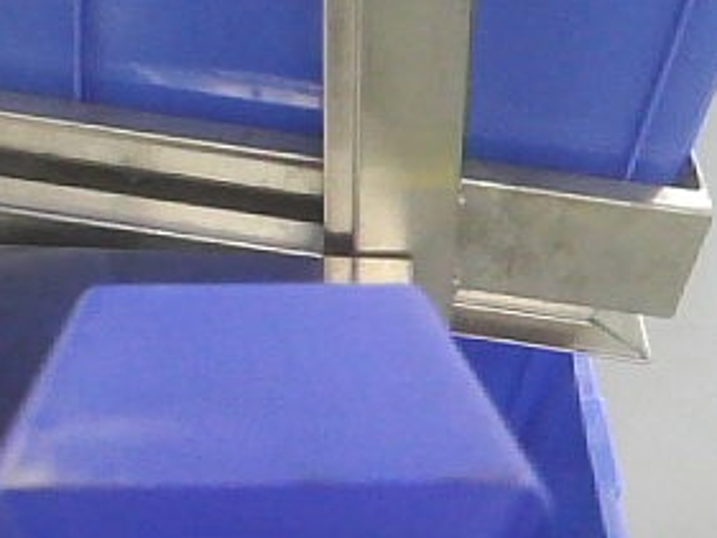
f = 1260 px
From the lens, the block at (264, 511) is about 8.3cm away.
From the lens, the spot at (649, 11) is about 61.7cm away.
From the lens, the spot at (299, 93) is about 64.6cm away.
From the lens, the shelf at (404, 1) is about 56.1cm away.
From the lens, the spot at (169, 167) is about 63.1cm away.
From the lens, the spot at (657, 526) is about 137.5cm away.
